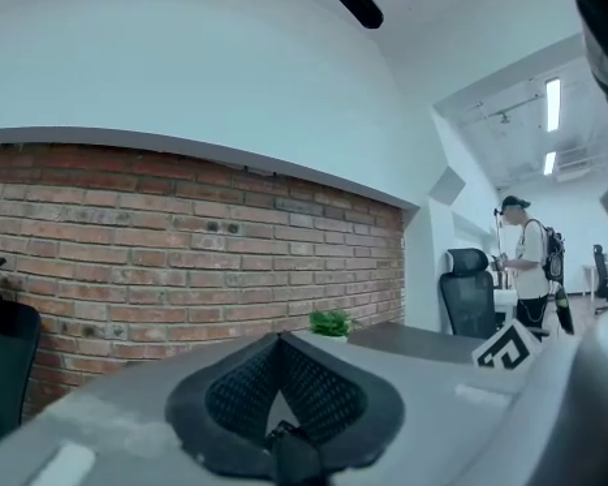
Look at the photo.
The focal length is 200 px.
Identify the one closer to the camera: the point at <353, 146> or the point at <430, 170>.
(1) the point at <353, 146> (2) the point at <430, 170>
1

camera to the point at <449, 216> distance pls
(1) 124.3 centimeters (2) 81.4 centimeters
1

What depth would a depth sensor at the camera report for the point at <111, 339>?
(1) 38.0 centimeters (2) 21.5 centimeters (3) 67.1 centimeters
1

